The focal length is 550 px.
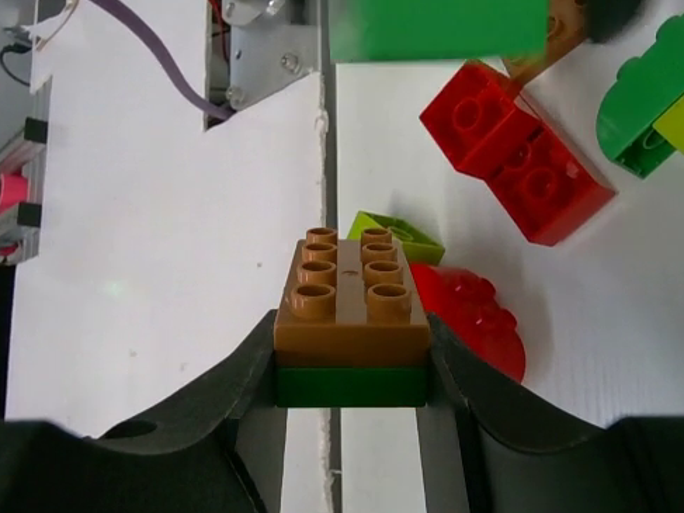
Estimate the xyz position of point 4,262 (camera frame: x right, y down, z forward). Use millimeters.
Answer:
(-522, 9, 870)

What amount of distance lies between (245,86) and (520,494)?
360mm

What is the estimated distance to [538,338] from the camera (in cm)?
21.8

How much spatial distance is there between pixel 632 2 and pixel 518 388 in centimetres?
7.1

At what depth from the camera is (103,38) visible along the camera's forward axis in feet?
1.95

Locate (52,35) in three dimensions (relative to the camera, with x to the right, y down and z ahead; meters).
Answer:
(-0.378, -0.288, 0.724)

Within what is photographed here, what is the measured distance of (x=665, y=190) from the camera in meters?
0.19

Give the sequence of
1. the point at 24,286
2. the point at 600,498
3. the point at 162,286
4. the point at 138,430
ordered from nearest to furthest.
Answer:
1. the point at 600,498
2. the point at 138,430
3. the point at 162,286
4. the point at 24,286

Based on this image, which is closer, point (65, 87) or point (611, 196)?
point (611, 196)

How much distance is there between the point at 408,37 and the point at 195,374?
0.35 m

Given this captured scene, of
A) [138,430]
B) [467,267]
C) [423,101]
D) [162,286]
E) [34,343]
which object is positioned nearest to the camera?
[138,430]

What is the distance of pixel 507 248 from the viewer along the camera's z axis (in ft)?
0.76

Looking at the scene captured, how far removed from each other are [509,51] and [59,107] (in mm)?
713

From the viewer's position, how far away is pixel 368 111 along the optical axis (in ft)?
0.98

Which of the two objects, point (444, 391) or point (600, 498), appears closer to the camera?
point (600, 498)

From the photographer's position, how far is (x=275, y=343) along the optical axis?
0.368 ft

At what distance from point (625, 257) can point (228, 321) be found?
252 millimetres

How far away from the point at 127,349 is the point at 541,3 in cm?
46.2

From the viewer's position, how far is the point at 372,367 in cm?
11.2

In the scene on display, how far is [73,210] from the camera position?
609 millimetres

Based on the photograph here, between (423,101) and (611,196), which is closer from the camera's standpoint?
(611,196)

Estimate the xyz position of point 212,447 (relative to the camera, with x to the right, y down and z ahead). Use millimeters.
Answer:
(-16, 23, 69)

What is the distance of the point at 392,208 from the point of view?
0.922ft
